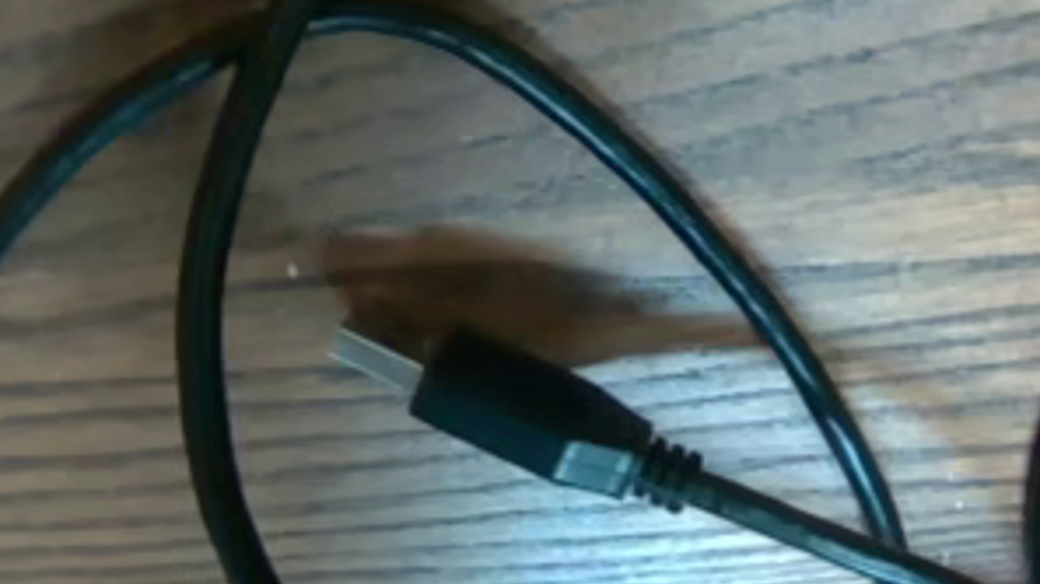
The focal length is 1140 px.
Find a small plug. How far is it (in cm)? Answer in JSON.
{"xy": [512, 403], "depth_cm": 13.7}
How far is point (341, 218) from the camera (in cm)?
14.4
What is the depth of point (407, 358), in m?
0.151
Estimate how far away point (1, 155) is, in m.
0.140
